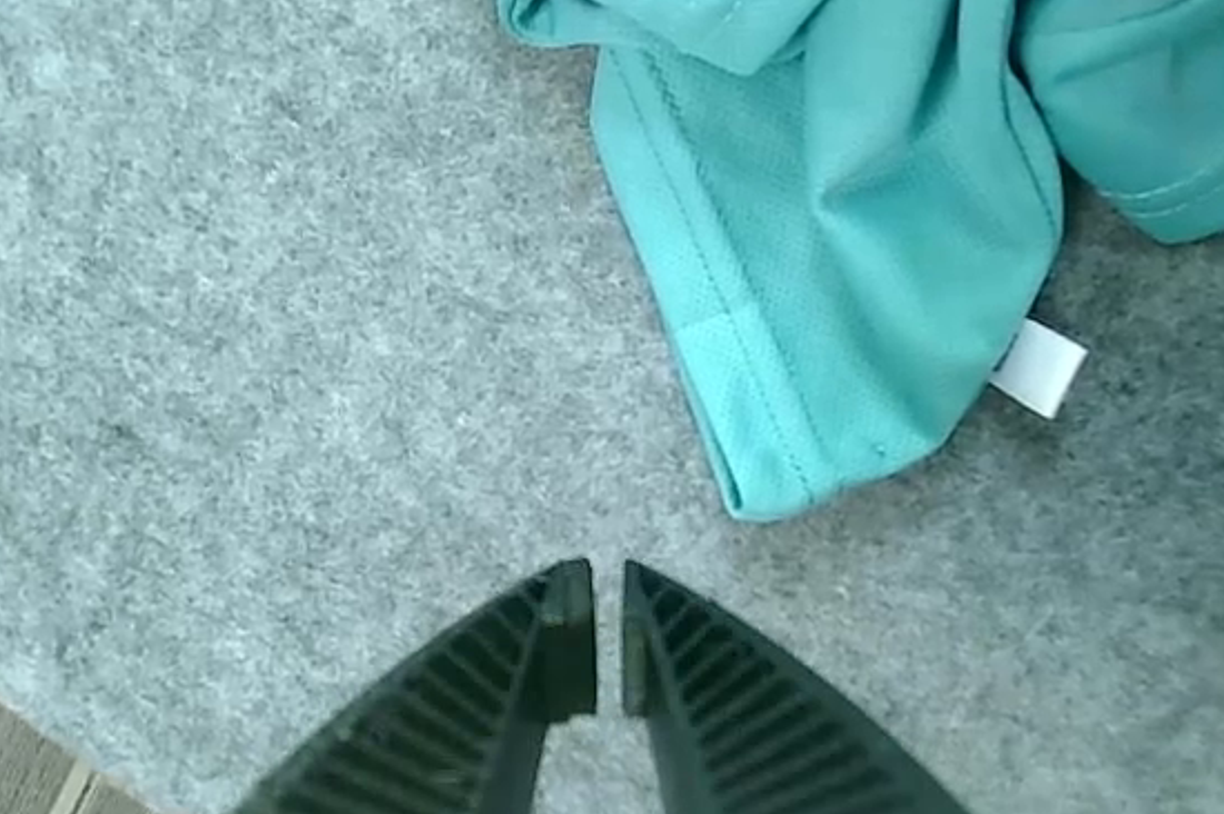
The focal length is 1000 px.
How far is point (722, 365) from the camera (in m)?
0.19
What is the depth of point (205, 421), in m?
0.22
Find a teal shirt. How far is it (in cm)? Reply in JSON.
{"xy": [853, 72], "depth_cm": 16.1}
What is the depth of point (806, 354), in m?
0.19
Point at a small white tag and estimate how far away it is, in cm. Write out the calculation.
Position in the image: (1035, 372)
Opposite edges: (1019, 403), (1056, 333)
Size in the image = √((1056 − 1019)² + (403 − 333)²) = 79 px
Physical size ≈ 1.4 cm
Distance from the camera = focal length × physical size / size in the image = 1000 × 1.4 / 79 = 17.7 cm
